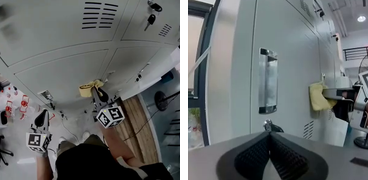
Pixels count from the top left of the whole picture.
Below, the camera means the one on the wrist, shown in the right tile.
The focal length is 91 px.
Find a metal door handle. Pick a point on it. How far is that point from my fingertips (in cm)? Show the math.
Where the fingertips would meet: at (273, 130), depth ≈ 11.0 cm
Metal door handle: at (268, 81), depth ≈ 15.4 cm
Ahead = object depth - fingertip depth = 15.4 - 11.0 = 4.4 cm
Right of the fingertips ≈ -0.7 cm
Down from the fingertips ≈ -6.5 cm
Distance = sqrt(ahead^2 + right^2 + down^2) = sqrt(4.4^2 + (-0.7)^2 + (-6.5)^2) = 7.9 cm
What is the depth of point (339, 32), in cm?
432.4
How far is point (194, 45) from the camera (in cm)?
67.8
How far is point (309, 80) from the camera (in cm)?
25.6
